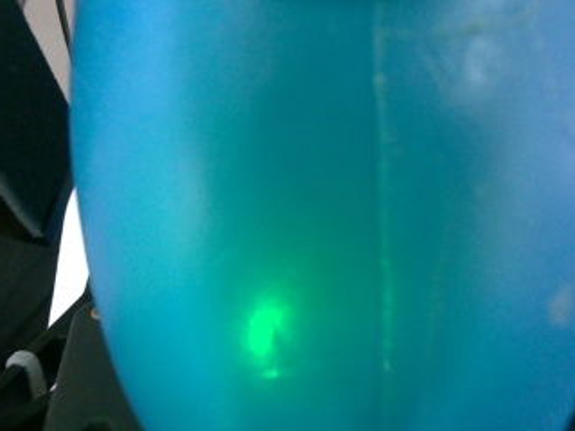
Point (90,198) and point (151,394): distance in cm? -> 3.3 cm.
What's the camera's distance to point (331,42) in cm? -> 4.5 cm.
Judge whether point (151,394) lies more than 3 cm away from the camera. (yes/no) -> Yes.
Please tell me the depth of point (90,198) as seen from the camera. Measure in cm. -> 5.9 cm.
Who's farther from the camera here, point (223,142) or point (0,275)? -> Point (0,275).
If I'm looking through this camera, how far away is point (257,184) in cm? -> 4.8 cm.
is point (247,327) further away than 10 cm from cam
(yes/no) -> No.
